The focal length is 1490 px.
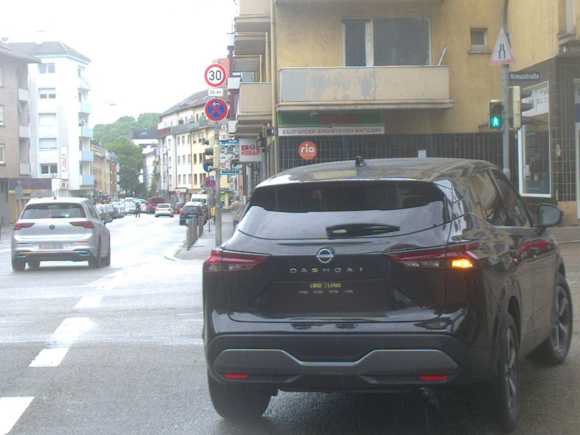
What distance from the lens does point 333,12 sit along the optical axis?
1549 inches

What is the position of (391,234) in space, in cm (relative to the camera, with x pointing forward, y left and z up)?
(804, -54, -9)

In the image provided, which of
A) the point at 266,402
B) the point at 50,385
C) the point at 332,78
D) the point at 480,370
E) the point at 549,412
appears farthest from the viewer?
the point at 332,78

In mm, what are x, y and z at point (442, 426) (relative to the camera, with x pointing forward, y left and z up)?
(8272, -843, -1146)

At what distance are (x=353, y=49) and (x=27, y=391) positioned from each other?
96.9 ft

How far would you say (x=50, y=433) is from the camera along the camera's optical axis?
28.8 ft

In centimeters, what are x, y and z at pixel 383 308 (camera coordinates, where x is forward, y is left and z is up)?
(807, -51, -49)

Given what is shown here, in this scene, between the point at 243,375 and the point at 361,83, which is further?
the point at 361,83

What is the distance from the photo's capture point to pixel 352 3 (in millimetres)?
39378

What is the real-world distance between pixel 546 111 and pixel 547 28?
1976mm

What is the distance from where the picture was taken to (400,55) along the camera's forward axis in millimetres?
39899

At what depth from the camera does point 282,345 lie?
8260 mm

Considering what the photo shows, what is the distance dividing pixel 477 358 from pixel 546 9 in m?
29.1

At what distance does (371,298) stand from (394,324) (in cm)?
19

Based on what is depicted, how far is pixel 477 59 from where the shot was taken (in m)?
39.6

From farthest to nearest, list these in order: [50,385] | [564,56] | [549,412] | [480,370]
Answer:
[564,56] → [50,385] → [549,412] → [480,370]

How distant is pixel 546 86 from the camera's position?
3609 centimetres

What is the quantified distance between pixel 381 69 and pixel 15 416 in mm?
29405

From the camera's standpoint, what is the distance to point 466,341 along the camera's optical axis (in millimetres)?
8038

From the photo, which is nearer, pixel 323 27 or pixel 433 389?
pixel 433 389

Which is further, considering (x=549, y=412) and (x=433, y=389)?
(x=549, y=412)

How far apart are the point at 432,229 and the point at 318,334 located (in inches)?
33.6

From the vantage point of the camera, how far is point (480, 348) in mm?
7993
